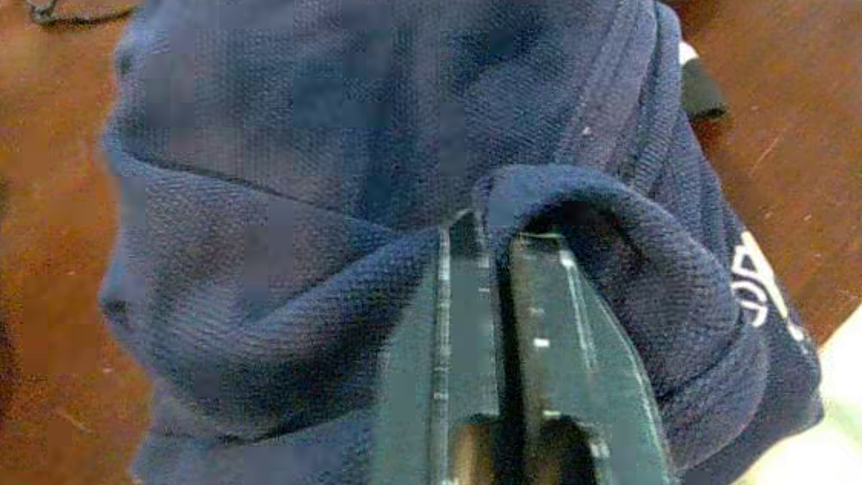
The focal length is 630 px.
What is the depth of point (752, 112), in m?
0.243
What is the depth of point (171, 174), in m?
0.107
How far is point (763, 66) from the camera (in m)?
0.253
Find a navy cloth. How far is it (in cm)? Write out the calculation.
Position in the image: (381, 45)
Edge pixels: (111, 168), (697, 145)
Size in the image = √((697 − 111)² + (168 − 145)²) = 586 px
True size ≈ 10.8 cm
Depth = focal length × true size / size in the image = 630 × 10.8 / 586 = 11.6 cm
